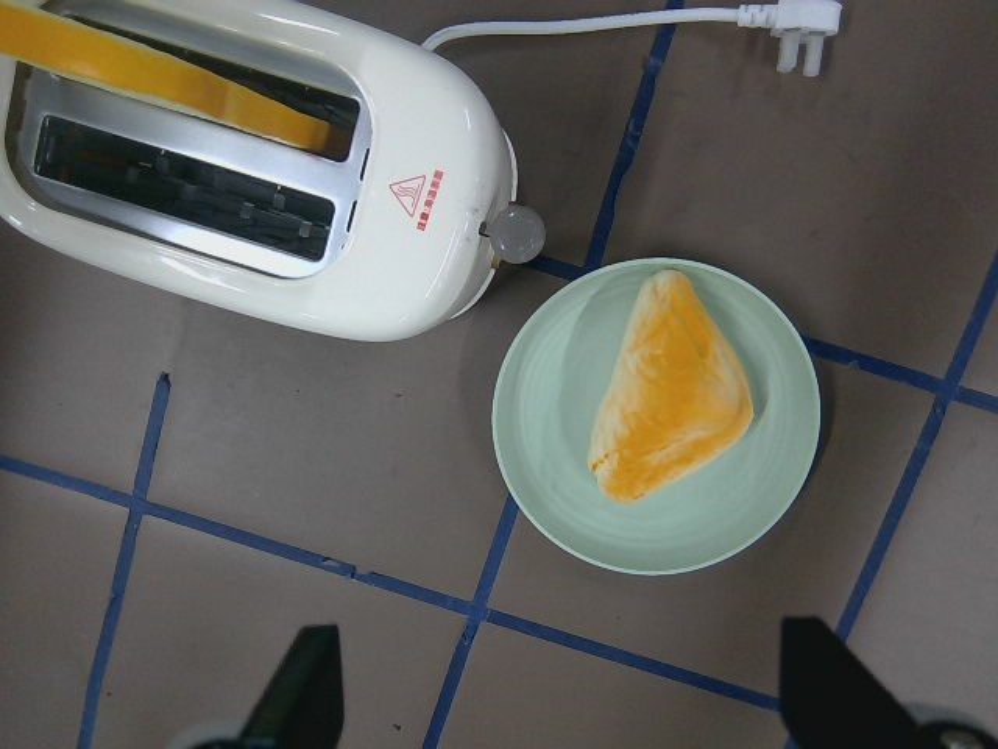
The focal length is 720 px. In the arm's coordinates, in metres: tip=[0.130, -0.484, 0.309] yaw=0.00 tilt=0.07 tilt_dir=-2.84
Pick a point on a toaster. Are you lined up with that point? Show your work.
Toaster: at (362, 241)
Where the gripper would land: (552, 412)
Error right in the image ≈ -0.078 m
Error up in the image ≈ 0.099 m
Image right, in the arm's axes = (cos(yaw), sin(yaw)) = (cos(0.00), sin(0.00)) = (1.000, 0.000)
Image up, in the arm's axes = (-sin(yaw), cos(yaw)) = (0.000, 1.000)
Move = error right × image right + error up × image up = -0.078 × (1.000, 0.000) + 0.099 × (0.000, 1.000) = (-0.078, 0.099) m
Target = tip + move = (0.130, -0.484) + (-0.078, 0.099) = (0.052, -0.385) m
Distance to move = √((-0.078)² + 0.099²) = 0.126 m
Lined up (within 0.02 m)? 0.126 ≥ 0.02, so no
